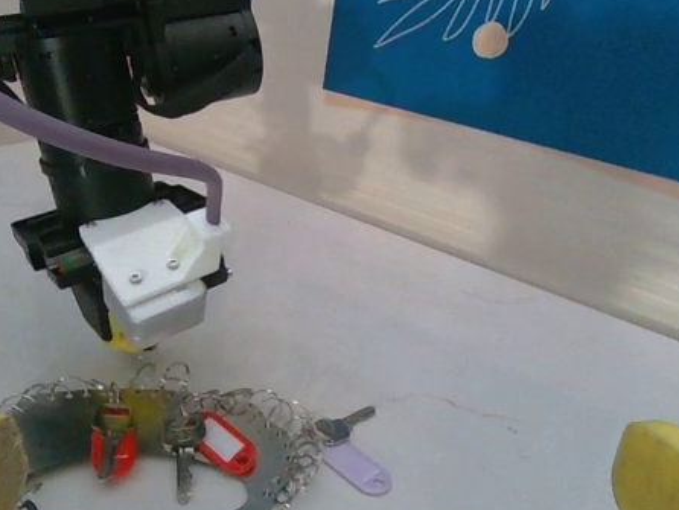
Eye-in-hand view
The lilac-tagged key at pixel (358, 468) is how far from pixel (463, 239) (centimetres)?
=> ~36.8 cm
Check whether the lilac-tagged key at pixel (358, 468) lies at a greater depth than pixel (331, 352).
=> nope
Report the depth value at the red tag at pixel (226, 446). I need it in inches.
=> ~13.3 in
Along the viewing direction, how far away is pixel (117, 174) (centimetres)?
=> ~29.9 cm
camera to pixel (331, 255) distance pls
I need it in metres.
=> ~0.597 m
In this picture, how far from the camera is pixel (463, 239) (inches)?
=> ~26.2 in
